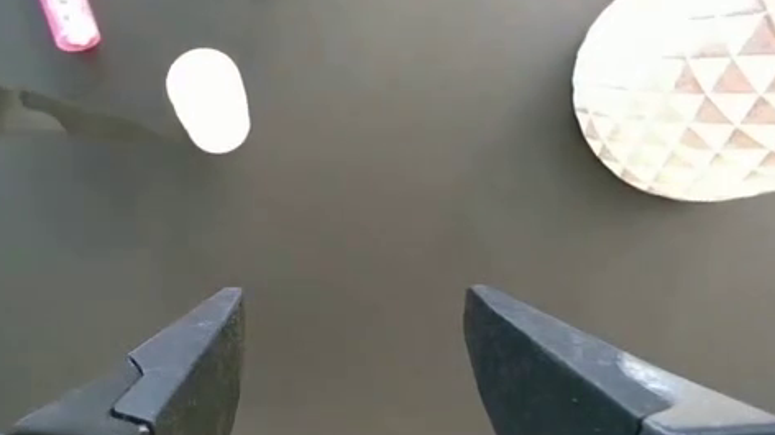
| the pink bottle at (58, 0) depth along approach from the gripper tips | 8 inches |
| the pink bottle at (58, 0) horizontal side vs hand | Left |
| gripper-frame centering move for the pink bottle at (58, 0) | Left by 6 inches and up by 3 inches |
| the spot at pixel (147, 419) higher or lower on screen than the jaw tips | Lower |
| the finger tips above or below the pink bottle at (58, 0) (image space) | Below |
